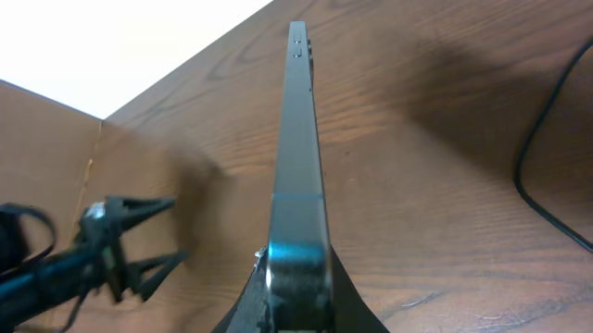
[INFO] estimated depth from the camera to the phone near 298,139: 9 centimetres
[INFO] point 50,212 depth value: 76 centimetres
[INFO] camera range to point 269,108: 49 centimetres
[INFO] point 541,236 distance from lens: 24 centimetres
